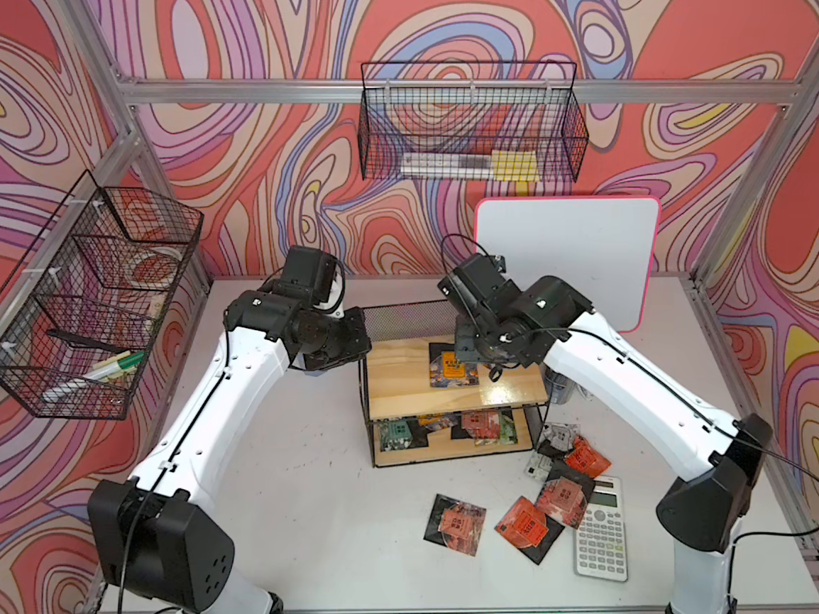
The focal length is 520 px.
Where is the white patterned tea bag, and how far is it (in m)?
(561, 436), 0.939 m
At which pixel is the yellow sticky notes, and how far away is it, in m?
(506, 160), 0.924 m
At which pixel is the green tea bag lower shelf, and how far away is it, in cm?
(393, 436), 94.5 cm
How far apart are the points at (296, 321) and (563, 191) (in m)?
0.745
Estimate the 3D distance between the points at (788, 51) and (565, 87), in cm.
37.2
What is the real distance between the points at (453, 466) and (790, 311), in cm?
68.3
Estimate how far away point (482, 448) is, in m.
0.936
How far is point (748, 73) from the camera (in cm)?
91.1
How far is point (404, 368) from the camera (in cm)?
86.8
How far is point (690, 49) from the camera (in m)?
0.892
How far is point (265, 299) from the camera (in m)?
0.565
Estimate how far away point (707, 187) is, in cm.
109.0
